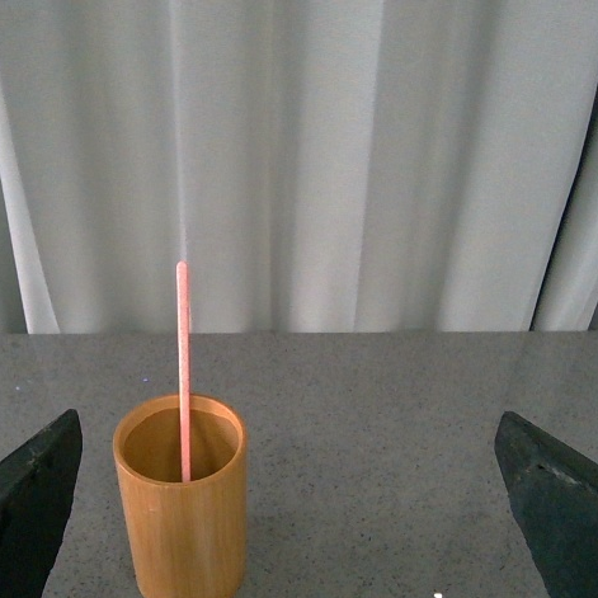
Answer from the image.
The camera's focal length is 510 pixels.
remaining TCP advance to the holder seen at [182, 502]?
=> 11.6 centimeters.
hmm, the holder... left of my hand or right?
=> Left.
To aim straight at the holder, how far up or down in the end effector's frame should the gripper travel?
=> 16.5 centimeters down.
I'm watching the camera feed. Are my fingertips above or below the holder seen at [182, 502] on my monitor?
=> Above.
